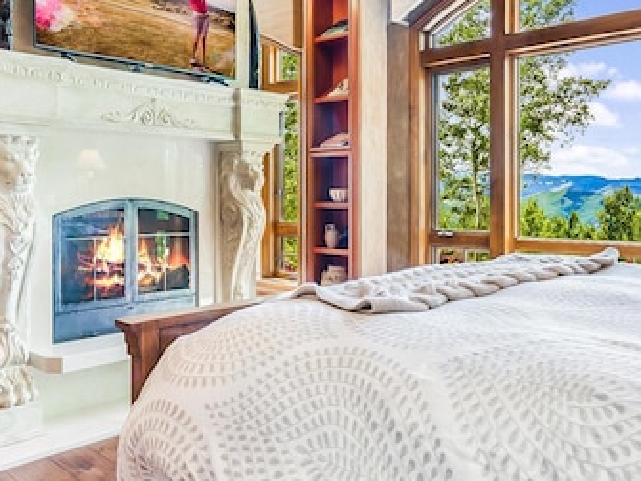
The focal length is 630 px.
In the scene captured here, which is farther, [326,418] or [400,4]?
[400,4]

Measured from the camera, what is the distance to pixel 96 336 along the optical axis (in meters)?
3.07

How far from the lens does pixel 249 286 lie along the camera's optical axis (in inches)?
144

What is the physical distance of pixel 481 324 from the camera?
1305 millimetres

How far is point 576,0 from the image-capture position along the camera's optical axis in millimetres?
3994

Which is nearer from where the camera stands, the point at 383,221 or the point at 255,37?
the point at 255,37

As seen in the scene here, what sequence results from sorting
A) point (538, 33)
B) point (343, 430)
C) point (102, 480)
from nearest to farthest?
point (343, 430)
point (102, 480)
point (538, 33)

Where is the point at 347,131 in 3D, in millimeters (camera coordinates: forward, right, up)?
(4782, 197, 838)

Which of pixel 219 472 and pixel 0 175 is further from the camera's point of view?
pixel 0 175

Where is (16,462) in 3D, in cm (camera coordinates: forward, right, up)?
(253, -122, -89)

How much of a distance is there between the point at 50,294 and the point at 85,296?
0.18 meters

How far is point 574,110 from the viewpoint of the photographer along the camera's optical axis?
4.08 m

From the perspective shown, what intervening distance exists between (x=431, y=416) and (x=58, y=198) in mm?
2425

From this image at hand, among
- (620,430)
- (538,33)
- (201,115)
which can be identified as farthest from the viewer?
(538,33)

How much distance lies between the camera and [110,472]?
2.48 m

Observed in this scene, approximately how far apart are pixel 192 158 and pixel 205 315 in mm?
2000

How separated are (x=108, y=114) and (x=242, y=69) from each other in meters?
1.04

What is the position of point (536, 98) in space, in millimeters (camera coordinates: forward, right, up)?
(4225, 1436, 952)

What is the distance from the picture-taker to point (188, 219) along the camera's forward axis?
348cm

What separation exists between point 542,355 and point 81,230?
98.5 inches

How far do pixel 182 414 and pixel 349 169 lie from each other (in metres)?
3.60

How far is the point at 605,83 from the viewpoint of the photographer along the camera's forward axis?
3938mm

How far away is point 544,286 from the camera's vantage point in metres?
1.82
